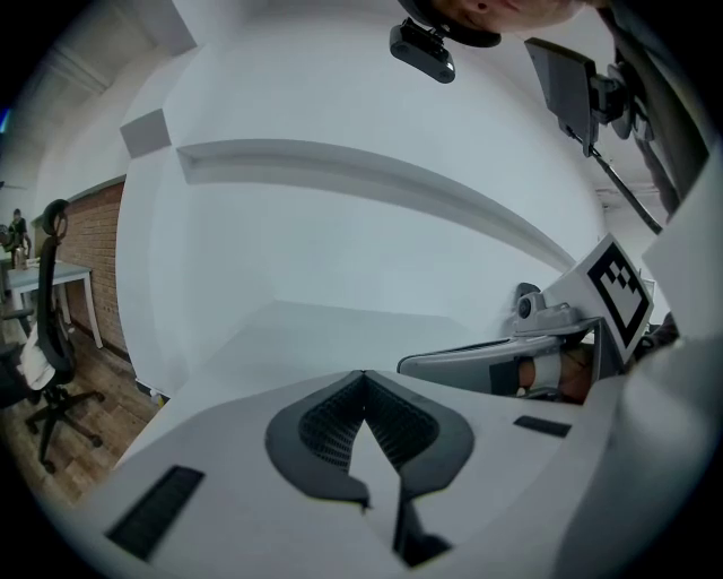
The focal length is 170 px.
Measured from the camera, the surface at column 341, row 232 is 31.0 inches away.
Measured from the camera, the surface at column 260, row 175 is 26.4 inches away.
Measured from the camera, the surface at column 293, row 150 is 24.4 inches away.
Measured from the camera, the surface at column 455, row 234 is 34.7 inches away.
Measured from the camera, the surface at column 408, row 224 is 32.6 inches away.
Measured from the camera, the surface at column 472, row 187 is 27.3 inches away.
